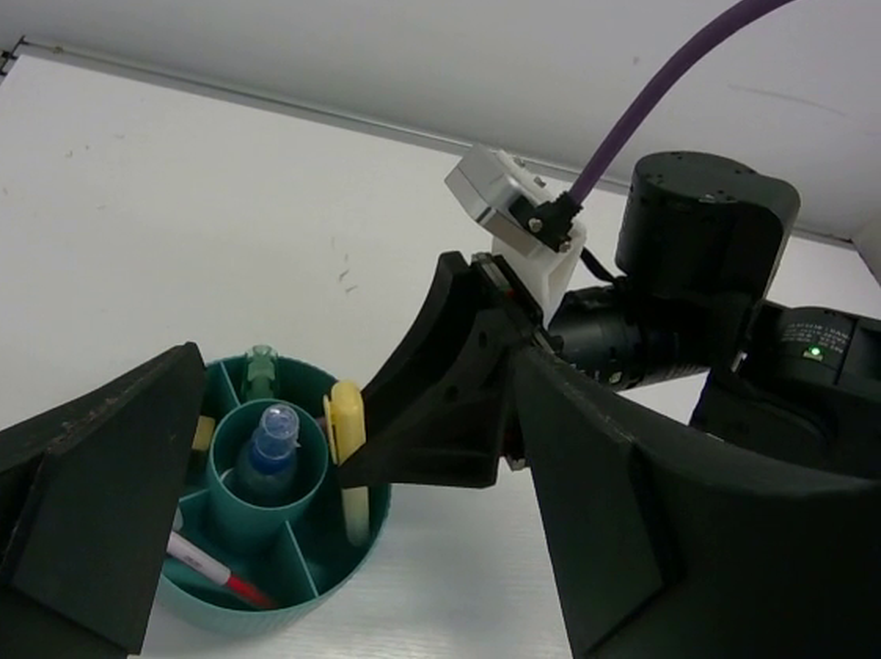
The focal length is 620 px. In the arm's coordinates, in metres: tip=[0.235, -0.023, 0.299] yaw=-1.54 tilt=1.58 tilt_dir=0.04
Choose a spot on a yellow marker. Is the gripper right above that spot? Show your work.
Yellow marker: pixel (344, 407)
Where the gripper would land: (236, 612)
Error right in the image ≈ 0.028 m
Error up in the image ≈ 0.065 m
Image right, in the arm's axes = (cos(yaw), sin(yaw)) = (cos(-1.54), sin(-1.54)) = (0.031, -1.000)
Image up, in the arm's axes = (-sin(yaw), cos(yaw)) = (1.000, 0.031)
Move = error right × image right + error up × image up = 0.028 × (0.031, -1.000) + 0.065 × (1.000, 0.031) = (0.066, -0.026) m
Goal = tip + move = (0.235, -0.023) + (0.066, -0.026) = (0.301, -0.049) m
Length of the move = √(0.066² + (-0.026)²) = 0.071 m
Lined up (within 0.02 m)? 0.071 ≥ 0.02, so no
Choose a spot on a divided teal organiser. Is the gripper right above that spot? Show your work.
Divided teal organiser: pixel (292, 549)
Where the gripper would land: (236, 612)
Error right in the image ≈ 0.022 m
Error up in the image ≈ 0.022 m
Image right, in the arm's axes = (cos(yaw), sin(yaw)) = (cos(-1.54), sin(-1.54)) = (0.031, -1.000)
Image up, in the arm's axes = (-sin(yaw), cos(yaw)) = (1.000, 0.031)
Move = error right × image right + error up × image up = 0.022 × (0.031, -1.000) + 0.022 × (1.000, 0.031) = (0.023, -0.021) m
Goal = tip + move = (0.235, -0.023) + (0.023, -0.021) = (0.258, -0.044) m
Length of the move = √(0.023² + (-0.021)²) = 0.031 m
Lined up (within 0.02 m)? 0.031 ≥ 0.02, so no
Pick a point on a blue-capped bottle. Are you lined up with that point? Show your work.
Blue-capped bottle: pixel (261, 479)
Where the gripper would land: (236, 612)
Error right in the image ≈ -0.002 m
Error up in the image ≈ 0.048 m
Image right, in the arm's axes = (cos(yaw), sin(yaw)) = (cos(-1.54), sin(-1.54)) = (0.031, -1.000)
Image up, in the arm's axes = (-sin(yaw), cos(yaw)) = (1.000, 0.031)
Move = error right × image right + error up × image up = -0.002 × (0.031, -1.000) + 0.048 × (1.000, 0.031) = (0.048, 0.003) m
Goal = tip + move = (0.235, -0.023) + (0.048, 0.003) = (0.283, -0.020) m
Length of the move = √(0.048² + 0.003²) = 0.048 m
Lined up (within 0.02 m)? 0.048 ≥ 0.02, so no
